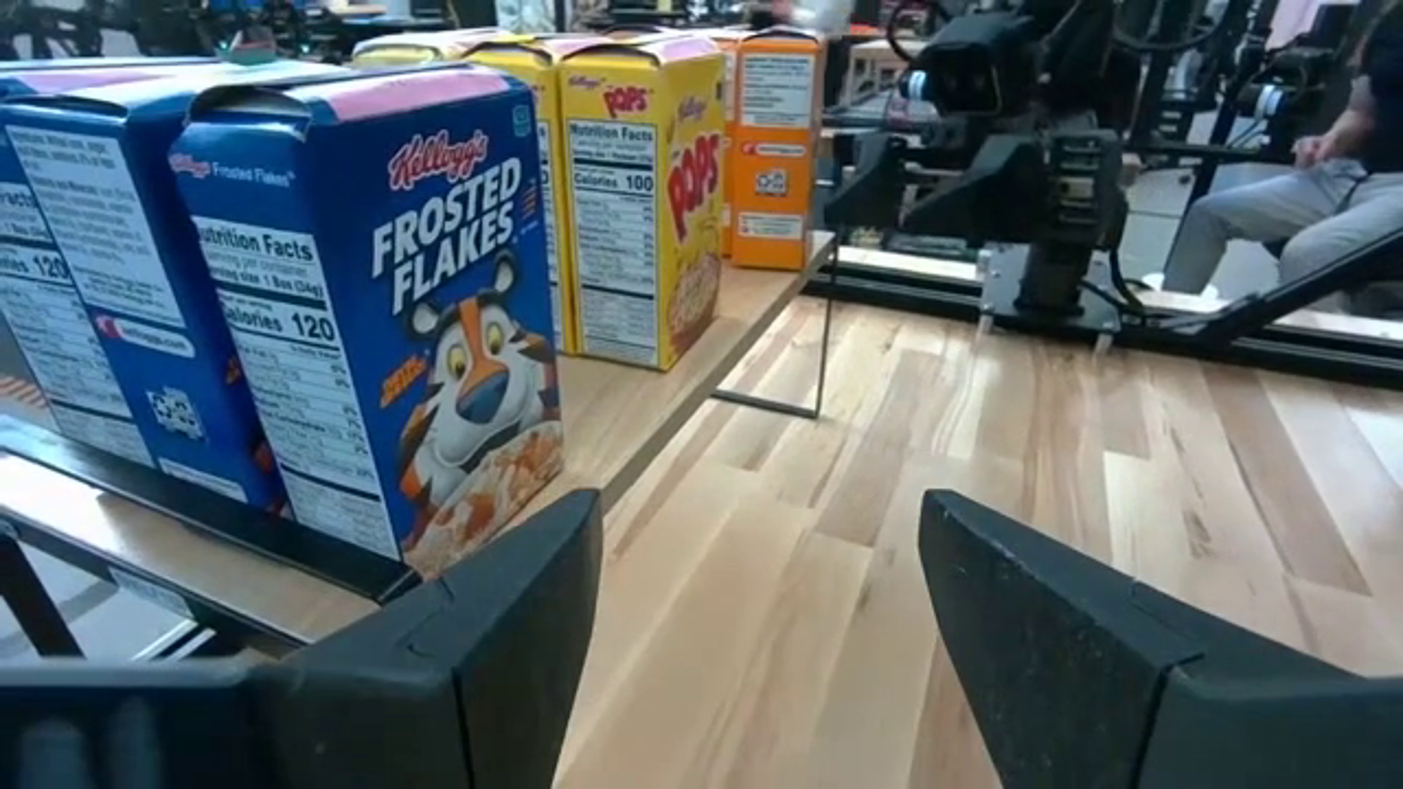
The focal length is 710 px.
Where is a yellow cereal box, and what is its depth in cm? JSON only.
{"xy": [522, 55], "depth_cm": 26.1}
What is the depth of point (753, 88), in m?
0.369
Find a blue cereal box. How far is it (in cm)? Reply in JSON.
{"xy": [362, 178], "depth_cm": 14.2}
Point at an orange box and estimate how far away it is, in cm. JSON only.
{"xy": [781, 51], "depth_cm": 35.9}
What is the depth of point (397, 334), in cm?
15.9
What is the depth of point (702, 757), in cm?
31.0
